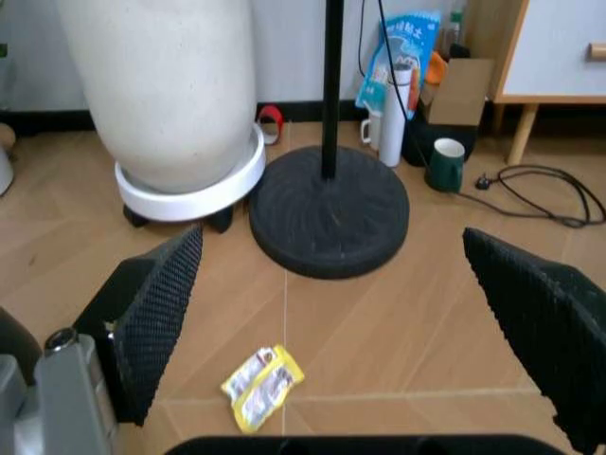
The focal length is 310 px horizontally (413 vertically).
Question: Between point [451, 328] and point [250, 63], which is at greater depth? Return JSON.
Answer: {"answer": "point [250, 63]"}

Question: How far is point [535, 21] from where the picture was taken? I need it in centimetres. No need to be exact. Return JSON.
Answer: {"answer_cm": 74}

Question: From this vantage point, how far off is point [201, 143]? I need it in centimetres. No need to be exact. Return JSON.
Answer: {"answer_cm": 66}

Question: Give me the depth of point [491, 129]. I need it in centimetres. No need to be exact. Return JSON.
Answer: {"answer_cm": 110}

